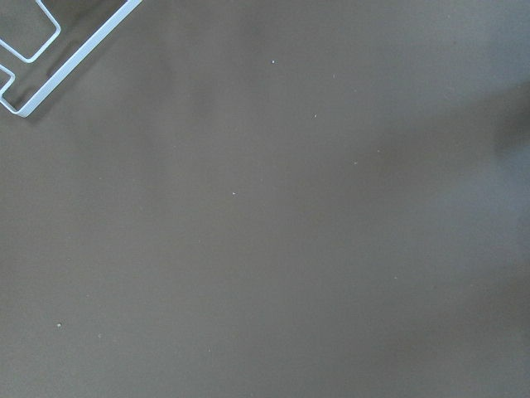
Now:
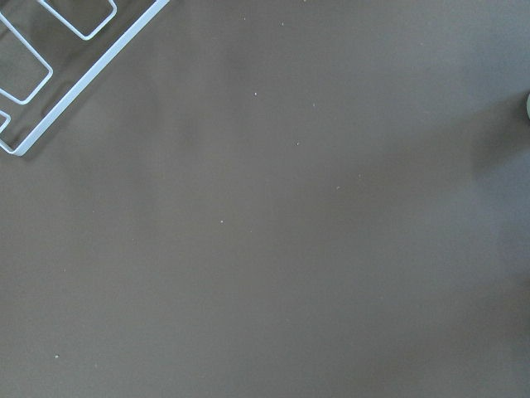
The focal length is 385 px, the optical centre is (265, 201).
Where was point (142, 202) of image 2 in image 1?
[150, 170]
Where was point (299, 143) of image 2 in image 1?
[316, 115]
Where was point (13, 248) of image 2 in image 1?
[16, 213]
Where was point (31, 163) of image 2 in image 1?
[35, 125]
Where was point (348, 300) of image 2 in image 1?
[360, 280]
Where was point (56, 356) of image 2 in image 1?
[58, 325]
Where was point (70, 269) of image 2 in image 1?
[75, 236]
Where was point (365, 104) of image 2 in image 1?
[387, 76]
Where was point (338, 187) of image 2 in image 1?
[355, 163]
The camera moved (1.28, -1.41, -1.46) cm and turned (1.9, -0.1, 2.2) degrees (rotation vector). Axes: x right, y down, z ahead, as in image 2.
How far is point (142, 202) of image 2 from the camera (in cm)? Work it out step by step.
Match in image 1: (150, 170)
Lens distortion: small
Corrected for the turn = (150, 170) rotated by (-1.9, 0.1, -2.2) degrees = (150, 187)
Shift in y = 187 - 202 = -15 px
Pixels from centre = 187 - 201 = -14 px
Depth = (focal length × move down - pixels from centre × move ahead) / shift = (385 × (-1.41) - (-14) × (-1.46)) / (-15) = (-542.85 - 20.44) / (-15) = -563.29 / (-15) = 37.6 cm
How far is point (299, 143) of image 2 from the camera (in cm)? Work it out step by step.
Match in image 1: (316, 115)
Lens distortion: small
Corrected for the turn = (316, 115) rotated by (-1.9, 0.1, -2.2) degrees = (313, 126)
Shift in y = 126 - 143 = -17 px
Pixels from centre = 126 - 201 = -75 px
Depth = (focal length × move down - pixels from centre × move ahead) / shift = (385 × (-1.41) - (-75) × (-1.46)) / (-17) = (-542.85 - 109.5) / (-17) = -652.35 / (-17) = 38.4 cm
